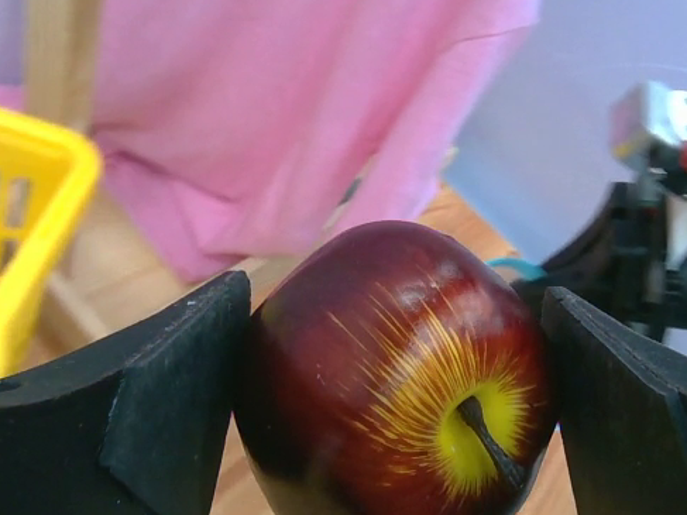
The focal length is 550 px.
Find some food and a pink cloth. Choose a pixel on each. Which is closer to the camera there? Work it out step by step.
Food: pixel (395, 412), depth ~ 10.0 cm
Pink cloth: pixel (304, 31), depth ~ 42.4 cm
Compare the depths: 10.0 < 42.4
Closer: food
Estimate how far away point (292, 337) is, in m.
0.110
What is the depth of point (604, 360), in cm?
9.8
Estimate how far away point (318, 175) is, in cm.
45.3
